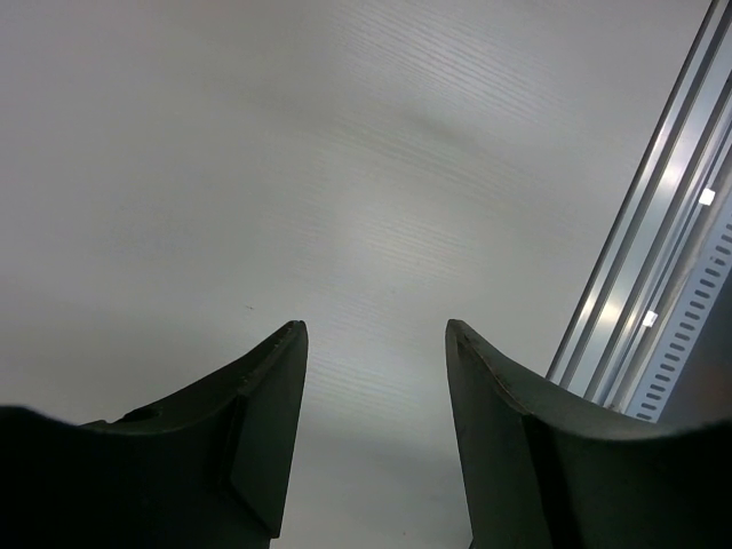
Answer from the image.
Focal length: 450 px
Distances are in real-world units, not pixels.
The segment joining pixel (x=120, y=206) and pixel (x=122, y=525) has a length of 325 millimetres.
Measured point to point, pixel (x=364, y=190) and pixel (x=355, y=49) are 103 millimetres apart.
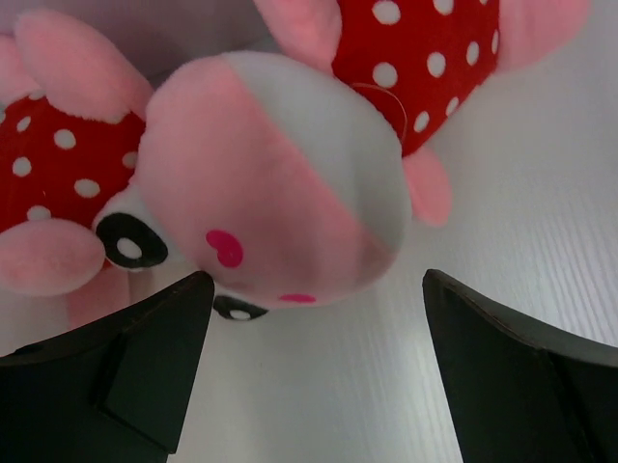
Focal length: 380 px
The segment joining pixel (x=445, y=247) and pixel (x=374, y=198) has a length of 80 millimetres.
Measured point to point, pixel (x=265, y=441) and pixel (x=316, y=60) are 189 millimetres apart.
